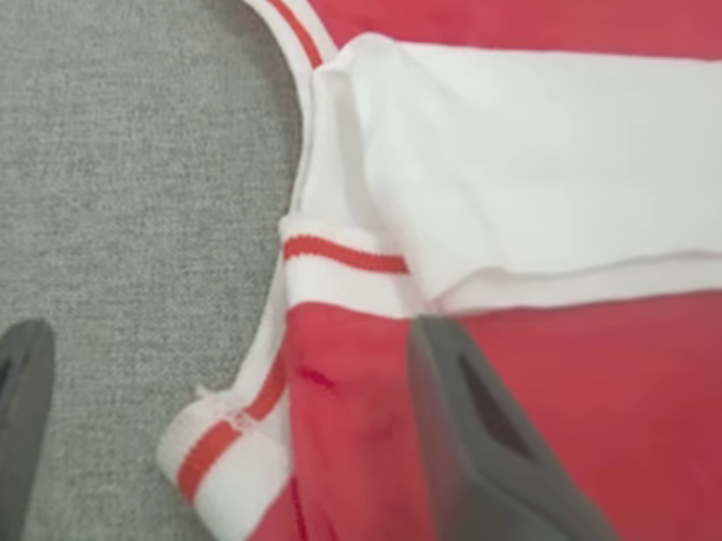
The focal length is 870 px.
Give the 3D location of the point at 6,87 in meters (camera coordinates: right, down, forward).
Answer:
(-0.075, -0.039, 0.176)

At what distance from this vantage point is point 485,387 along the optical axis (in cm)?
9.6

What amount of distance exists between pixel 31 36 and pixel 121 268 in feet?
0.247

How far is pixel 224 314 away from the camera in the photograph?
0.475 ft

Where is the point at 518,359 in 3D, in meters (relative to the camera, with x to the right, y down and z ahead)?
(0.024, 0.014, 0.140)

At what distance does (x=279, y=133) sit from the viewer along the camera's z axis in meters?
0.178

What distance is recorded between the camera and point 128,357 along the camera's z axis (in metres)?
0.136

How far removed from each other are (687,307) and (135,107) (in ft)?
0.365

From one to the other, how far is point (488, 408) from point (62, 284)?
0.269 feet

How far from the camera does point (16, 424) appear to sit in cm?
8.5

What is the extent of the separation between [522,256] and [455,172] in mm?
19

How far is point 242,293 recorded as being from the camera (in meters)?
0.148

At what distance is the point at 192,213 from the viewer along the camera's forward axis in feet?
0.521

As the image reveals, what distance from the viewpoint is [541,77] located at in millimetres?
178

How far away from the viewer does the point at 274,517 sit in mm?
114

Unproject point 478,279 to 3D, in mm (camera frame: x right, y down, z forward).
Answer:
(18, 2, 144)

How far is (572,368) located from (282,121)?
3.07 inches
